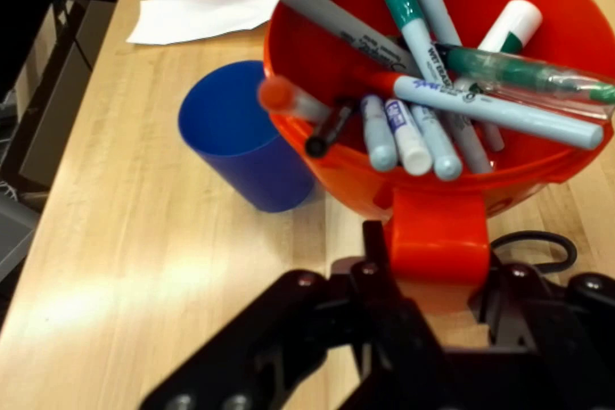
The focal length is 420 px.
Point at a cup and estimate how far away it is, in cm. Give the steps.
Pixel: (229, 132)
Endpoints: (210, 73), (272, 212)
Apparent size = √((272 - 210)² + (212 - 73)²) = 152 px
Real size ≈ 11.2 cm
Depth = focal length × real size / apparent size = 420 × 11.2 / 152 = 30.9 cm
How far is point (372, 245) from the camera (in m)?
0.145
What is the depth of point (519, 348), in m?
0.098
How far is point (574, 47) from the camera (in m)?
0.182
